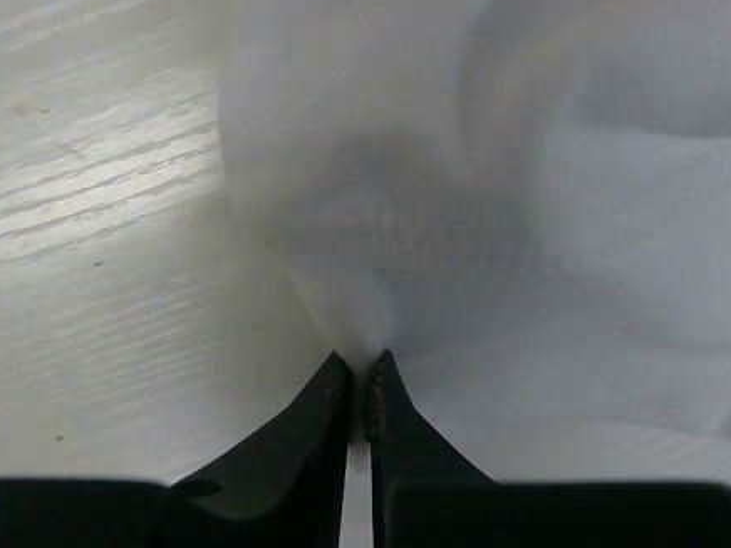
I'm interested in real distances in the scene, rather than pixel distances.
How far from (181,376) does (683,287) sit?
0.117m

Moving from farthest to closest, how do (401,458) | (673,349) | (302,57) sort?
(673,349) > (302,57) > (401,458)

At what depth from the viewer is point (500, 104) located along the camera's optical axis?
0.140 m

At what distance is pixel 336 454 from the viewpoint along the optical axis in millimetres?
88

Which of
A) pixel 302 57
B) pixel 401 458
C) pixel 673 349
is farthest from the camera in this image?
pixel 673 349

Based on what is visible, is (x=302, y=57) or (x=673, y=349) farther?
(x=673, y=349)

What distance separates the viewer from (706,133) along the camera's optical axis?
145mm

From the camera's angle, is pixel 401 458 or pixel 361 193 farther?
pixel 361 193

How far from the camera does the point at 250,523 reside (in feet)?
0.138

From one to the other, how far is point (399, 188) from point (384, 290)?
23mm

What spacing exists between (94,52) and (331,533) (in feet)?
0.389

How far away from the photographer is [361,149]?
5.45 inches

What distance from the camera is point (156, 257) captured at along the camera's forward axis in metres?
0.143

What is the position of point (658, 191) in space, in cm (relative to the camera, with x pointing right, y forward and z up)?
(6.6, 14.6, 1.8)

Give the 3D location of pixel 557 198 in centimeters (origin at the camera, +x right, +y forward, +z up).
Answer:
(4.2, 14.4, 1.7)

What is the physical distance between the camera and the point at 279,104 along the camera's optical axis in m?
0.136

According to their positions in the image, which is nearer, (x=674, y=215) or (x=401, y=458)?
(x=401, y=458)

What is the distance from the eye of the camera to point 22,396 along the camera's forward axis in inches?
5.84

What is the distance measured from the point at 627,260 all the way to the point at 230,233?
8.9 centimetres

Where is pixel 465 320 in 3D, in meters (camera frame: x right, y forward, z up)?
(0.023, 0.150, -0.011)

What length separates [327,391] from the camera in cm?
11.5

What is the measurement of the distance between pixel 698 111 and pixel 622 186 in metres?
0.023

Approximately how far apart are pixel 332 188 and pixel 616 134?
0.063 metres
